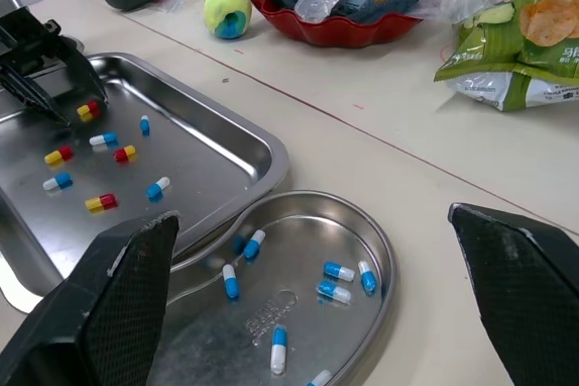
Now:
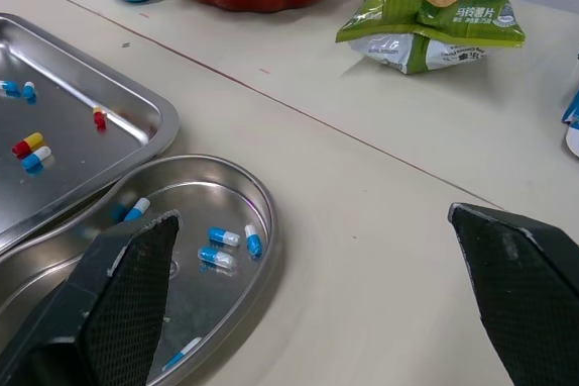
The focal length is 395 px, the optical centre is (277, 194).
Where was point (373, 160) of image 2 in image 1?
[477, 199]
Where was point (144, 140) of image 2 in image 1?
[255, 174]
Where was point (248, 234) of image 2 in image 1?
[363, 271]
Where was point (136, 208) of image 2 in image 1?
[254, 240]
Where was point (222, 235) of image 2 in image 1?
[338, 270]
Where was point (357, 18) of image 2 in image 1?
[457, 58]
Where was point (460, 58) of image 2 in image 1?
[564, 96]
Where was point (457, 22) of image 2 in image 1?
[564, 62]
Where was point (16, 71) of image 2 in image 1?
[132, 105]
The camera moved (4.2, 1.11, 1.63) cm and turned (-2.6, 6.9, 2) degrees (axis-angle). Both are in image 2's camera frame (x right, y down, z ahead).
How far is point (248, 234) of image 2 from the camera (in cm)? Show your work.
Match in image 1: (363, 271)
Lens distortion: small
Corrected for the turn = (363, 271) rotated by (2.6, -6.9, -2) degrees = (316, 249)
Disparity in x = 316 - 248 = 68 px
Pixels from centre = 316 - 277 = 39 px
Depth = (focal length · move right - pixels from centre · move ahead) / disparity = (395 · 4.2 - 39 · 1.63) / 68 = (1659 - 63.57) / 68 = 1595.43 / 68 = 23.5 cm
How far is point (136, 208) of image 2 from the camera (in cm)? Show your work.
Match in image 1: (254, 240)
Lens distortion: small
Corrected for the turn = (254, 240) rotated by (2.6, -6.9, -2) degrees = (207, 224)
Disparity in x = 207 - 136 = 71 px
Pixels from centre = 207 - 277 = -70 px
Depth = (focal length · move right - pixels from centre · move ahead) / disparity = (395 · 4.2 - (-70) · 1.63) / 71 = (1659 - (-114.1)) / 71 = 1773.1 / 71 = 25.0 cm
